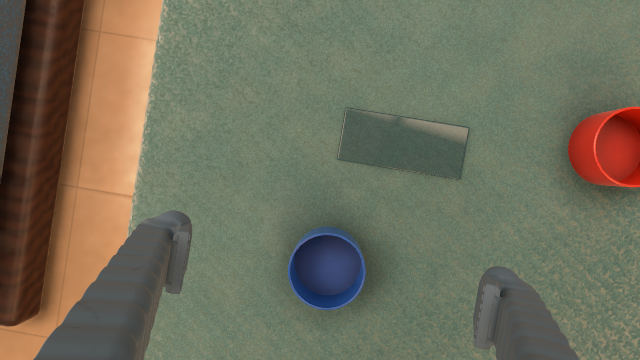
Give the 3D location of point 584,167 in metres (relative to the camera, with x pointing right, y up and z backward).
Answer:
(0.279, 0.013, -0.462)

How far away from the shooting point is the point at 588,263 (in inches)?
19.15

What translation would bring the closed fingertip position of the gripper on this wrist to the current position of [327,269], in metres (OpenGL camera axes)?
(0.001, -0.039, -0.198)

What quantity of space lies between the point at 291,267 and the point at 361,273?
7.6 centimetres

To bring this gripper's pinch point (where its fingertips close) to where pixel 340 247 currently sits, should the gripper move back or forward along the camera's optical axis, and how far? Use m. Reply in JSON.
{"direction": "forward", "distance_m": 0.197}

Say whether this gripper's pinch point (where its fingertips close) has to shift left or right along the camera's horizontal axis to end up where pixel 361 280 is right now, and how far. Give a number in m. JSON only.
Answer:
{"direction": "right", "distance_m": 0.035}

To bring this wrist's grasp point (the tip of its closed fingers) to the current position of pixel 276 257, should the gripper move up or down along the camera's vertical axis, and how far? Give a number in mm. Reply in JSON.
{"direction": "down", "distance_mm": 26}

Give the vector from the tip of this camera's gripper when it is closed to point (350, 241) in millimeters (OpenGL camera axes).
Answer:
(23, 0, -151)

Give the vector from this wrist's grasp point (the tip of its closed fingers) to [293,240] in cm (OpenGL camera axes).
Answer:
(-3.8, -0.6, -20.2)

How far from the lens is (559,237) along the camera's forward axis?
487 millimetres

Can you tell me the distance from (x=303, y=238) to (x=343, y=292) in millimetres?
81

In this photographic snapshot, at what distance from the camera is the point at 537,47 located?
482 millimetres

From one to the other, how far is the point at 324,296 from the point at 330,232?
0.085 metres

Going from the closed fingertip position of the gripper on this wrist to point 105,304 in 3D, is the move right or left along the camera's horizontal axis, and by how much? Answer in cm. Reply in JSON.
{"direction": "left", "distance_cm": 7.5}

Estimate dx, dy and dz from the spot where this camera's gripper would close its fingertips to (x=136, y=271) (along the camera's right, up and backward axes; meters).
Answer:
(-0.081, 0.026, 0.123)

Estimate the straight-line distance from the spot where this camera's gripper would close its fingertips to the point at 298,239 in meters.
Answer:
0.204

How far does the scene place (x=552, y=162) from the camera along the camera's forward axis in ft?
1.590

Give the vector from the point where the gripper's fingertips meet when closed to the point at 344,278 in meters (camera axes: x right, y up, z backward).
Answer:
(0.020, -0.049, -0.198)

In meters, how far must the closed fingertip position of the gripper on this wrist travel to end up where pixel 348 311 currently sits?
0.221

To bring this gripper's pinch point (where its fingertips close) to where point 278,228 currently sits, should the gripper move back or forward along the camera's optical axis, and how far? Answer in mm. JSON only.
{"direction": "forward", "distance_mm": 202}
